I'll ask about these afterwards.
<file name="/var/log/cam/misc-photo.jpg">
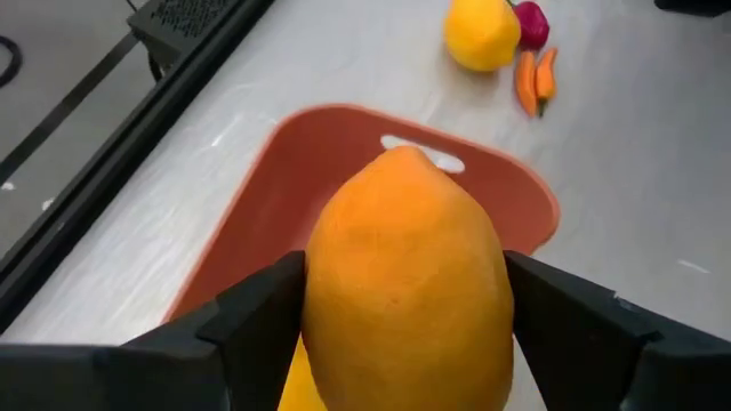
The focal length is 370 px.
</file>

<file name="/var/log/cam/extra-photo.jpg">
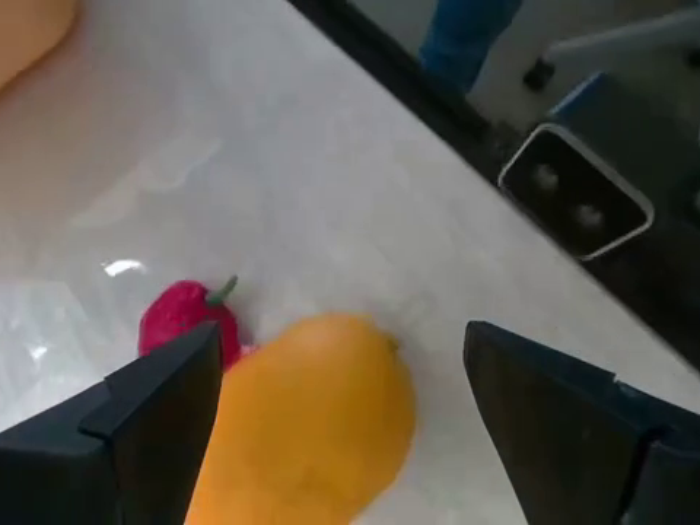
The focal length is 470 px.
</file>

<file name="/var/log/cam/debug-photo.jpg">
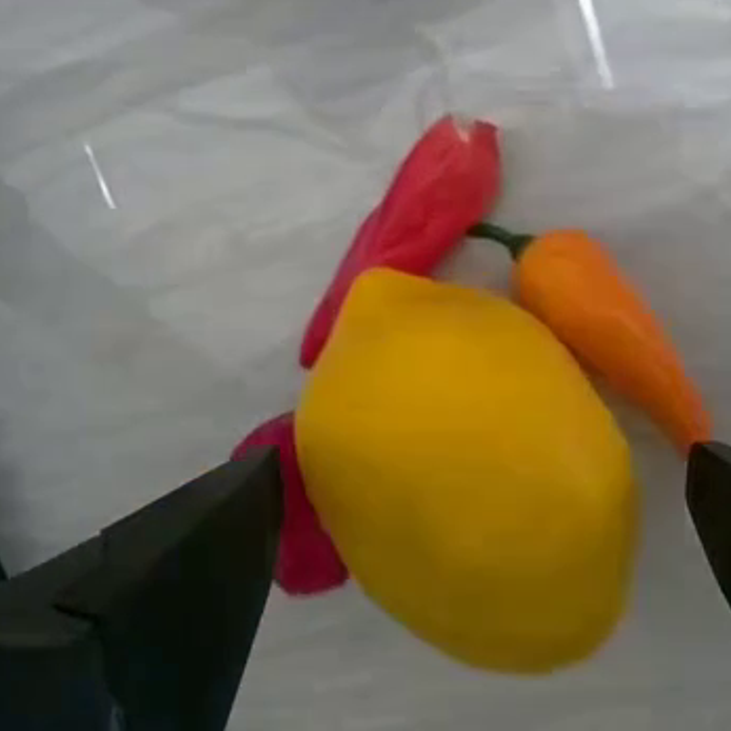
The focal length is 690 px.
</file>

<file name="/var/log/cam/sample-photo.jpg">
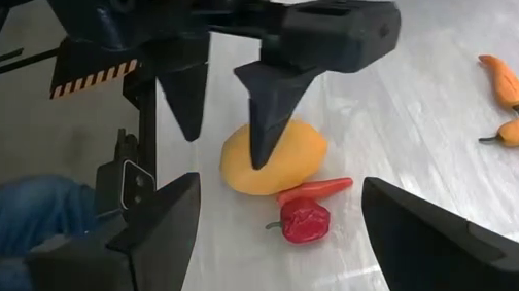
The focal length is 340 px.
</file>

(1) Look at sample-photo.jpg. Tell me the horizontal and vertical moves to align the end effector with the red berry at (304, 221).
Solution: Right 0.024 m and down 0.083 m
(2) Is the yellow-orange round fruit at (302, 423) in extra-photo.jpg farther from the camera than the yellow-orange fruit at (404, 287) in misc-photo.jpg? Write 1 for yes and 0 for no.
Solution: 1
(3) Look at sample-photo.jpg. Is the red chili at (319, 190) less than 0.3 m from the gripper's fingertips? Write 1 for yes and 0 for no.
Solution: 1
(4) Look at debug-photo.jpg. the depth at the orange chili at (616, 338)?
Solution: 0.111 m
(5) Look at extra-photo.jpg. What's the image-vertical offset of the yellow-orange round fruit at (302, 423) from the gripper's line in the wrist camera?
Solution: Down 0.026 m
